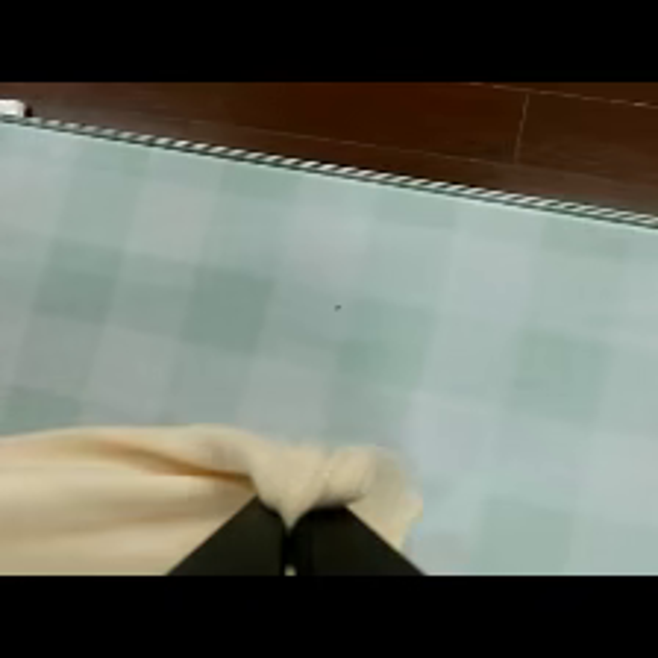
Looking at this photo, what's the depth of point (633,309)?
322 mm
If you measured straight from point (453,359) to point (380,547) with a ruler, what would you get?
198 mm
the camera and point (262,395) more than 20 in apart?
no
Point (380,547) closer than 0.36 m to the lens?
yes
